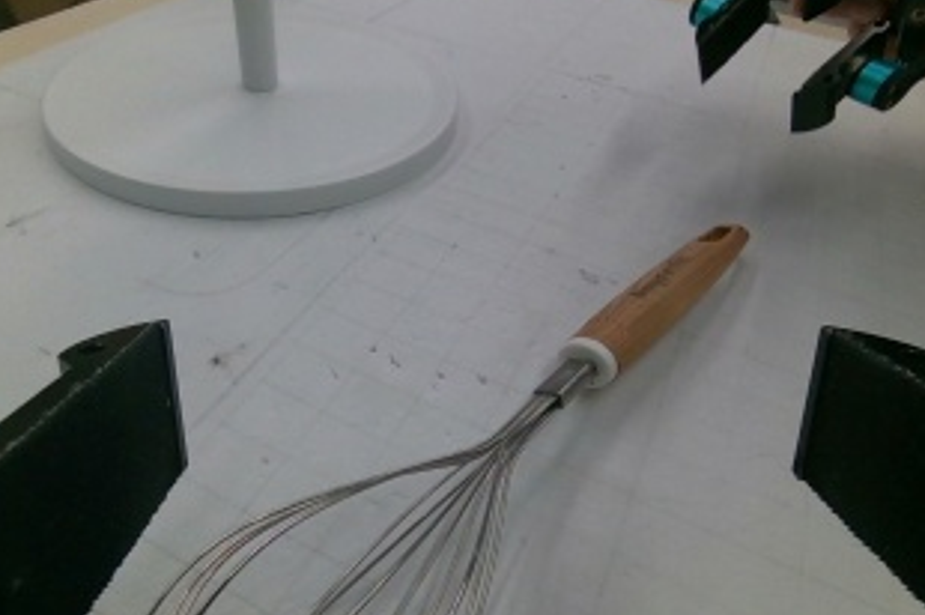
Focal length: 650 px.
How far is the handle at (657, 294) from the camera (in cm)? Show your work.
Real size ≈ 1.9 cm
Endpoints: (642, 277), (677, 318)
Size in pixels = √((677 - 642)² + (318 - 277)²) = 54 px
Depth = focal length × real size / size in pixels = 650 × 1.9 / 54 = 22.9 cm
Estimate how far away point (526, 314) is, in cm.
24.4
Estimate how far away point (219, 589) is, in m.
0.16
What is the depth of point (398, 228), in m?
0.28
